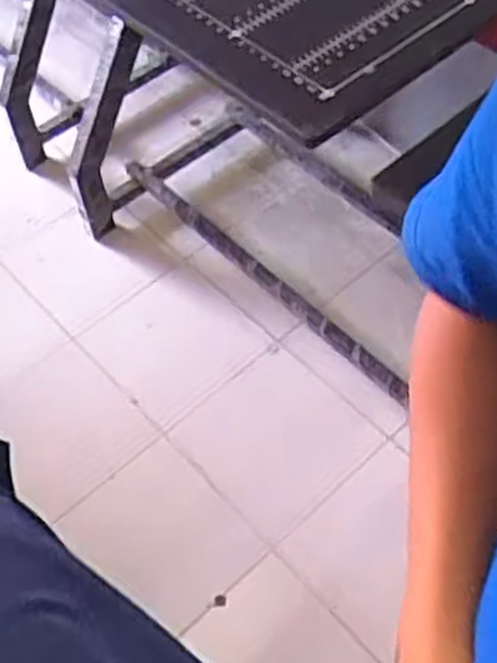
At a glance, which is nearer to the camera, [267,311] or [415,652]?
[415,652]

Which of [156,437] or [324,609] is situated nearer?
[324,609]

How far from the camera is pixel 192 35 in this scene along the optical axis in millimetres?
1015

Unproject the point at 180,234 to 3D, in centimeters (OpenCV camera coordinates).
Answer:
(-16.7, -23.9, 208.2)

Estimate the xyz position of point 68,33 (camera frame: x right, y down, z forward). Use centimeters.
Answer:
(-51.6, -85.0, 237.6)

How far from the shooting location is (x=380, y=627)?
1.52 m

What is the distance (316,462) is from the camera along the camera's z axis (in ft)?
5.57

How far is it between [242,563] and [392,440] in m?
0.38

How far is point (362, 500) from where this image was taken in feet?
5.41

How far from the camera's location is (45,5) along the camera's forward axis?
1830 millimetres

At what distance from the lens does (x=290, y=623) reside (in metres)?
1.53

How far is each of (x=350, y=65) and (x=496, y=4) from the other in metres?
0.23

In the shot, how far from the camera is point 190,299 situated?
1.95 meters

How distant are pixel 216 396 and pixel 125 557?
370 millimetres

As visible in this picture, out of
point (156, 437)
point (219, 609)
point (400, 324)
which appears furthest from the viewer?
point (400, 324)

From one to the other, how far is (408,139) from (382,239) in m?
0.28

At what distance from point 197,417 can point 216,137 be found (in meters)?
0.80

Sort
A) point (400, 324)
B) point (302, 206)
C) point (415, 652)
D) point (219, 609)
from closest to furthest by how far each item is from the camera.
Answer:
1. point (415, 652)
2. point (219, 609)
3. point (400, 324)
4. point (302, 206)

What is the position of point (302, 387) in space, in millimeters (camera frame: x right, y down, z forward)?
(113, 115, 1795)

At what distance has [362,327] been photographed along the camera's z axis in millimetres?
1913

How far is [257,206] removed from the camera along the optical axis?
82.41 inches

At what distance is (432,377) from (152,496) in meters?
1.19

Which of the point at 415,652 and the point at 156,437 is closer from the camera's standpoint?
the point at 415,652
